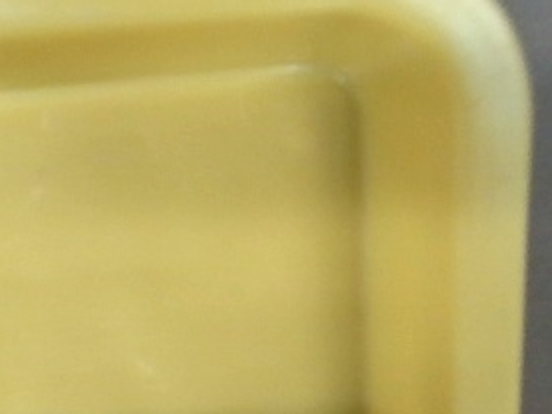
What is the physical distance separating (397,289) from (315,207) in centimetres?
2.6

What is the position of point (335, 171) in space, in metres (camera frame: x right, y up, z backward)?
(0.013, 0.008, -0.182)

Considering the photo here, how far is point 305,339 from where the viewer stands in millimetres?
189

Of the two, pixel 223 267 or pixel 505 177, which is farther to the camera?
pixel 223 267

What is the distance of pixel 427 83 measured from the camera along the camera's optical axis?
0.159 m

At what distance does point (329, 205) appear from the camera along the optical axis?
0.602 feet

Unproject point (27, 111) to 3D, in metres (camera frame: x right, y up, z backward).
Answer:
(-0.055, 0.021, -0.167)

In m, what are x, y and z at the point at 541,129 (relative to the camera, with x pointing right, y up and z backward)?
(0.060, 0.017, -0.190)

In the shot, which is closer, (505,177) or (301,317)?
(505,177)

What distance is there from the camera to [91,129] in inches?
6.70

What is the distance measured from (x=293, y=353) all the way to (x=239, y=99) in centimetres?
6.2

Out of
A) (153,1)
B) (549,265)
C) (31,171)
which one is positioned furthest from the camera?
(549,265)

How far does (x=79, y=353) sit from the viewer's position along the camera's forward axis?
0.587 ft

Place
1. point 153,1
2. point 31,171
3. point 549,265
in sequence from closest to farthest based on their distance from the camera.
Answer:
1. point 153,1
2. point 31,171
3. point 549,265

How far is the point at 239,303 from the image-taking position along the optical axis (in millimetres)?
184

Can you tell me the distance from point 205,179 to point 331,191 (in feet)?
0.096

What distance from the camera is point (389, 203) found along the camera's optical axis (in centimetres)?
17.9

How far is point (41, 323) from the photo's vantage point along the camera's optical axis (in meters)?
0.176

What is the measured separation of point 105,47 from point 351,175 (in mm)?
64

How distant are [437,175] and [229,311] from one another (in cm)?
5.7

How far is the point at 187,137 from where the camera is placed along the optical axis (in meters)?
0.175

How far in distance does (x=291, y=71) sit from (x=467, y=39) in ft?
0.126
